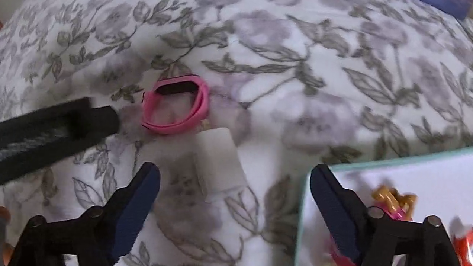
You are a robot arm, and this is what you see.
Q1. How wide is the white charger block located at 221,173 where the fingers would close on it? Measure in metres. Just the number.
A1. 0.028

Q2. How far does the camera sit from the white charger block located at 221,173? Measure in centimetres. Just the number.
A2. 13.7

